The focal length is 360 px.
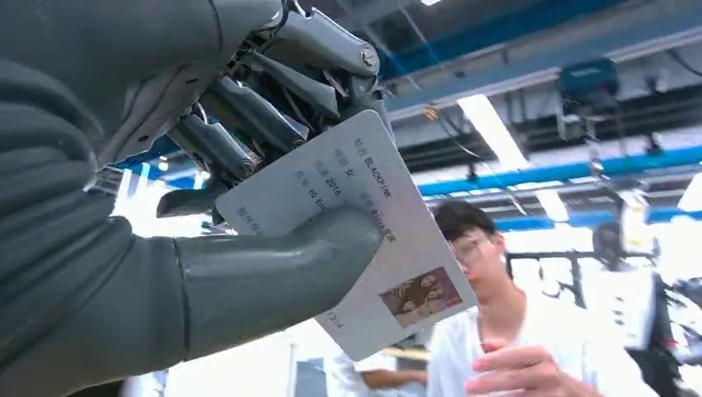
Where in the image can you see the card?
(396, 255)

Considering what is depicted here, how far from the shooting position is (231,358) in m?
0.600
